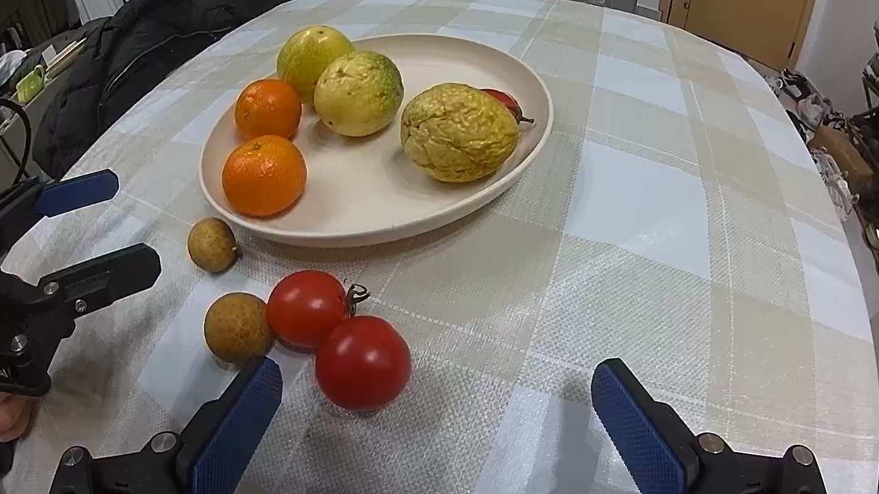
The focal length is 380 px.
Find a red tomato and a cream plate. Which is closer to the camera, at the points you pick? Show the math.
Red tomato: at (362, 361), depth: about 10.3 cm
Cream plate: at (365, 192), depth: about 17.4 cm
Compare the depths: 10.3 < 17.4
Answer: red tomato
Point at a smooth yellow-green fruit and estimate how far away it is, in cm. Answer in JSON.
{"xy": [310, 50], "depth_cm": 18.7}
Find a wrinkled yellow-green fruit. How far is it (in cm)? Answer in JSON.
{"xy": [457, 133], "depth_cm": 14.2}
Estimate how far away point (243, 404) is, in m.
0.082
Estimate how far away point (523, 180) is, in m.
0.178
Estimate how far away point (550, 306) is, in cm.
13.7
